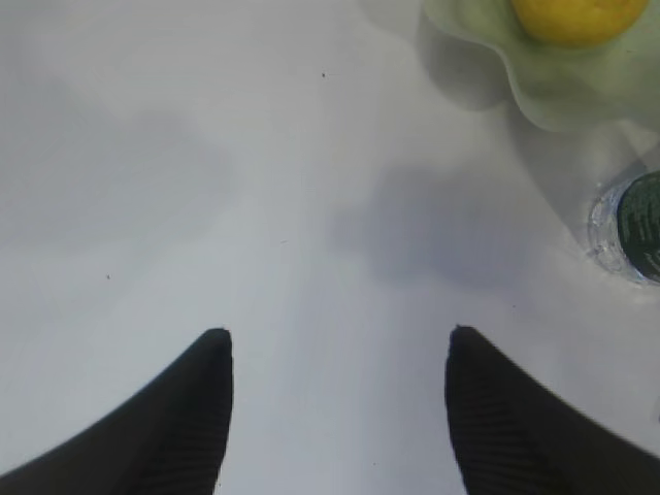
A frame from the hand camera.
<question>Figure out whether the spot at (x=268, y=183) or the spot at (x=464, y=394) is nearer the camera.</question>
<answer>The spot at (x=464, y=394)</answer>
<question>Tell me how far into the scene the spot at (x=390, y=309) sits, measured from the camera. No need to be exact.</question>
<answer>257 mm</answer>
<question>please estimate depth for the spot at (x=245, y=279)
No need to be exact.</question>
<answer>252 mm</answer>
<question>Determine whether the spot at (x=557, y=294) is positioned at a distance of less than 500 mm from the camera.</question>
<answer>Yep</answer>
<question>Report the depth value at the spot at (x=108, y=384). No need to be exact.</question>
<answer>241 mm</answer>
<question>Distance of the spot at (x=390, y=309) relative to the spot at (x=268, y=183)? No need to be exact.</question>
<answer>89 mm</answer>
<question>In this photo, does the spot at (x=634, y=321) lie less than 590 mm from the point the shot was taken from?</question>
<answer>Yep</answer>
